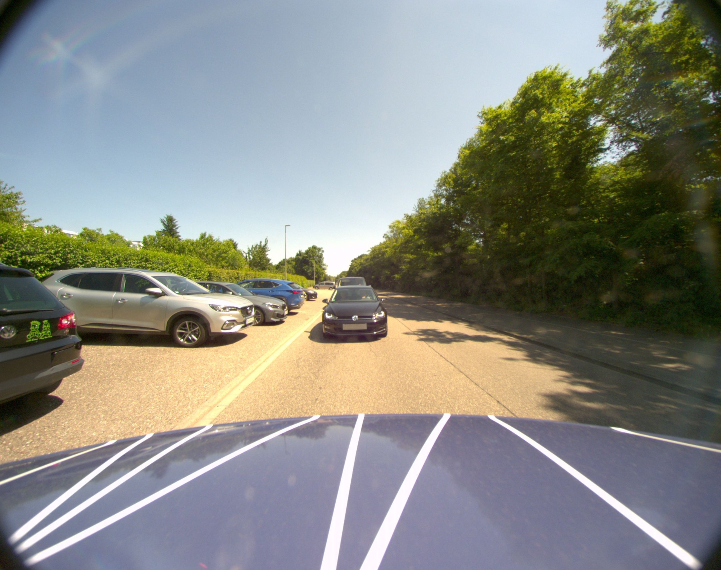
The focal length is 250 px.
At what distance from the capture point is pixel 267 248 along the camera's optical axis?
32.1 metres

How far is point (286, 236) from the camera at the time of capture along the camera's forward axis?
31.4 meters

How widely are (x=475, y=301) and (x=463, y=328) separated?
35.0 feet

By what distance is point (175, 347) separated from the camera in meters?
5.39

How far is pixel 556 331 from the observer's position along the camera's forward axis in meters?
8.71

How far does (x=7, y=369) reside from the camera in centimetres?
230

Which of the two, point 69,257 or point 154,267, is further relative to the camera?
point 154,267

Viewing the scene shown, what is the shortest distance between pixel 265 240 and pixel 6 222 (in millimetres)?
23208

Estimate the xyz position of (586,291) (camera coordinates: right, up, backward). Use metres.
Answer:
(10.05, -0.18, -11.34)

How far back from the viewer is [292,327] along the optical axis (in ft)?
30.6

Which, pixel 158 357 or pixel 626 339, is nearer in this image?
pixel 158 357

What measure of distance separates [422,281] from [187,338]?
30.1 m

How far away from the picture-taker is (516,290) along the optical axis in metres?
16.1

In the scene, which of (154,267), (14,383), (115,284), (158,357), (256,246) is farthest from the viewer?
(256,246)

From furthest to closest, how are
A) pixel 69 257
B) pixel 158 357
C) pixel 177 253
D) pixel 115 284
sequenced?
1. pixel 177 253
2. pixel 69 257
3. pixel 115 284
4. pixel 158 357

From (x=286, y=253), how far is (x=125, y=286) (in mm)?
26556

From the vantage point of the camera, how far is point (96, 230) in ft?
108

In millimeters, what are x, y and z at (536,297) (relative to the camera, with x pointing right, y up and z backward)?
(10419, -581, -15077)

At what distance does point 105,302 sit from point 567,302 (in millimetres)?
16457

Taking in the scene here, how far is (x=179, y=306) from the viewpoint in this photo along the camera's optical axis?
5397 mm

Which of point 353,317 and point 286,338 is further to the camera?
point 286,338

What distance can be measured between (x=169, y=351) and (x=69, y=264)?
16.3ft

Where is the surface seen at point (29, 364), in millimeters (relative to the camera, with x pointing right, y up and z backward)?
(-3178, -733, -2417)
